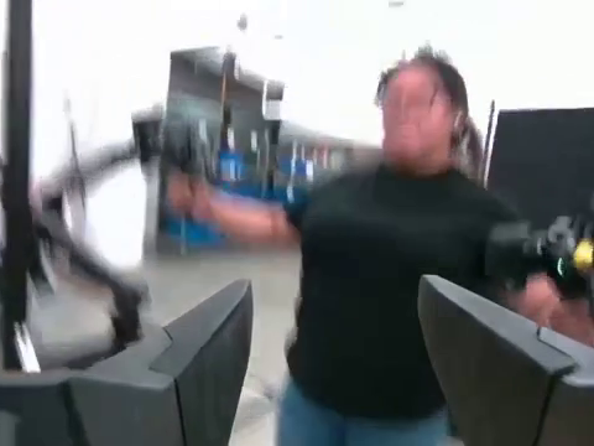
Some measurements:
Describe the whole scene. A blurry view past two dark grey gripper jaws shows a person in a black top and blue jeans standing with their arms out, with dark devices at their hands. Dark jointed equipment is on the left, and there are blue items in the background. The surroundings are mostly bright white, with a dark panel on the right.
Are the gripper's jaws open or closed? Open, spread apart
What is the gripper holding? The gripper isn't holding anything.
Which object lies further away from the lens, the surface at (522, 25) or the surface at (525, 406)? the surface at (522, 25)
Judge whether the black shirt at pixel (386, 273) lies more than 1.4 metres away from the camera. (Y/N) N
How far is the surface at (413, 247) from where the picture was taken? 0.62 metres
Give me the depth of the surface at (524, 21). 3.16 metres
